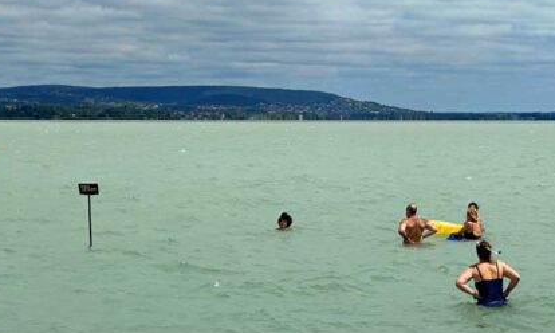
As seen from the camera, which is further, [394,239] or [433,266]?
[394,239]

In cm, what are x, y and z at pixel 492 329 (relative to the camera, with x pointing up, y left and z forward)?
(-298, -394, 2008)

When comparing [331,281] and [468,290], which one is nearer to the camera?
[468,290]

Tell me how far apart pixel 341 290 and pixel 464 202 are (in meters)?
27.4

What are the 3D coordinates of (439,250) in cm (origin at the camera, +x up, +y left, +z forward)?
(-240, -462, 3131)

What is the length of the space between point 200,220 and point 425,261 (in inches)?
521

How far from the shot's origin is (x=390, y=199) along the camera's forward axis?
169ft

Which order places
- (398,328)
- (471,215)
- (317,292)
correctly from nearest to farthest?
(398,328) < (317,292) < (471,215)

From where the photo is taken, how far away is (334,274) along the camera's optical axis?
26857 mm

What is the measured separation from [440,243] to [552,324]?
39.5ft

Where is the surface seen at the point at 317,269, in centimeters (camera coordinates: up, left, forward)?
(-260, -100, 2768)

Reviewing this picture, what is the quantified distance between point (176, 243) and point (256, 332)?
13.6m

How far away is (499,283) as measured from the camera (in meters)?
21.8

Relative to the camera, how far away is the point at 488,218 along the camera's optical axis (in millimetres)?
42522

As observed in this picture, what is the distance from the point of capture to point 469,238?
3313cm

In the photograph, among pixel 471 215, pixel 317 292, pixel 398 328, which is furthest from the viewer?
pixel 471 215

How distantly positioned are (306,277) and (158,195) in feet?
90.3

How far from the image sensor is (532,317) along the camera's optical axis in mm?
21244

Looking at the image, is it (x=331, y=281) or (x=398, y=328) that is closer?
(x=398, y=328)

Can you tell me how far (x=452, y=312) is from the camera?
21776mm

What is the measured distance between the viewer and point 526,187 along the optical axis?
2347 inches

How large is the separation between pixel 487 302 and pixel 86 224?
19.6 meters

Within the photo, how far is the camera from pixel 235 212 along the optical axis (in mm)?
44132
